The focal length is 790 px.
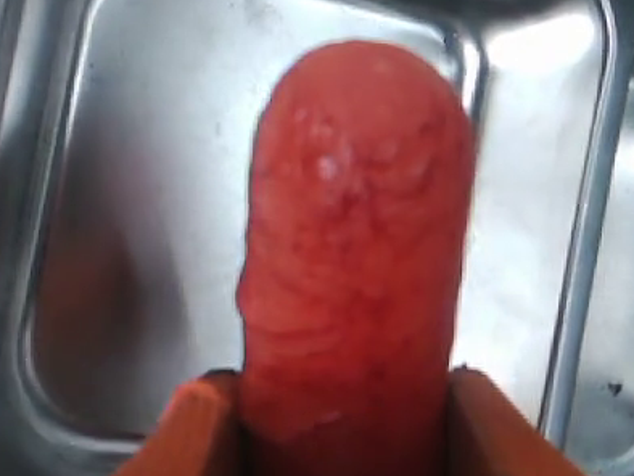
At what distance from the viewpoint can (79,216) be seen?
0.610ft

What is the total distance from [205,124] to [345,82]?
0.380 ft

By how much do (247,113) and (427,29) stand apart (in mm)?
54

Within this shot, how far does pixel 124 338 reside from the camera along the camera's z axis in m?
0.193

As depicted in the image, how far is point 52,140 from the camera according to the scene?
0.181 meters

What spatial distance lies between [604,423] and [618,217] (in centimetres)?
6.2

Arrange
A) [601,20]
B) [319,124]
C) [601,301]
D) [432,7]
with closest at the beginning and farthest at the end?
[319,124], [601,20], [432,7], [601,301]

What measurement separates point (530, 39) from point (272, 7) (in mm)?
65

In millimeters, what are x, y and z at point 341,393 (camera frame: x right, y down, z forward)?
(3, 18, 90)

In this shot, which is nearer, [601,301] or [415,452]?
[415,452]

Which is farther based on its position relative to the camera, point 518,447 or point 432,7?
point 432,7

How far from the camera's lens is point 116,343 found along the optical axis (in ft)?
0.631

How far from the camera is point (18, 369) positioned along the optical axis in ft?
0.586

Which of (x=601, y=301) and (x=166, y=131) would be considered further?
(x=601, y=301)

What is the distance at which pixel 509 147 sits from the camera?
0.205m

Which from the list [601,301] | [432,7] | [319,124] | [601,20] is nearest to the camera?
[319,124]

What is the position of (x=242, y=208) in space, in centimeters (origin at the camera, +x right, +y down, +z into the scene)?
(-1.9, -0.8, 20.1)

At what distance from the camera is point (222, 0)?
195 millimetres

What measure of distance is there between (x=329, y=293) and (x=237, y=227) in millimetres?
117

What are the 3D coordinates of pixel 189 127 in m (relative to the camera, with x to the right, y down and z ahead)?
(-0.031, -0.027, 0.195)

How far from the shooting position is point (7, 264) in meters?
0.171

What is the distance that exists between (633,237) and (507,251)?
53 mm

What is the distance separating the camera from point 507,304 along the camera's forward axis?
0.210 meters
